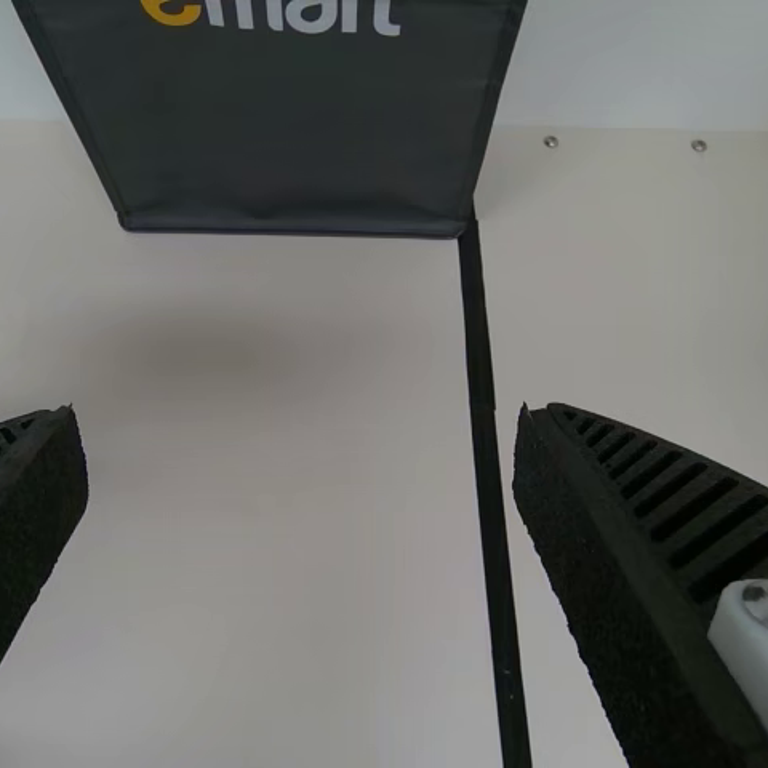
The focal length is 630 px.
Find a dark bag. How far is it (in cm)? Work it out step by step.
Pixel: (228, 116)
Opposite edges: (71, 118), (492, 118)
Apparent span = 492 − 71 = 421 px
Physical span ≈ 29.3 cm
Distance from the camera = focal length × physical span / apparent span = 630 × 29.3 / 421 = 43.8 cm
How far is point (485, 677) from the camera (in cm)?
39.8
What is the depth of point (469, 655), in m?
0.403
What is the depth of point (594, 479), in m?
0.089
